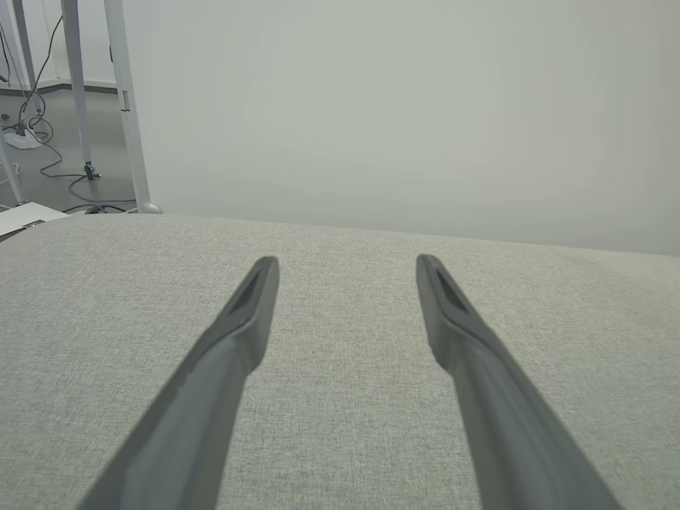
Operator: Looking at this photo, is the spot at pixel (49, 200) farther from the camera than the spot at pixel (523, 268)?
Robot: Yes
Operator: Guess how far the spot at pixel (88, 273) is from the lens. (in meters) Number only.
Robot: 0.290
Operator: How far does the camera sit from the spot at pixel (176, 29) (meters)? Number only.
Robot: 0.488
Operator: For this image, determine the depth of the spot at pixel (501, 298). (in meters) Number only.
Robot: 0.332
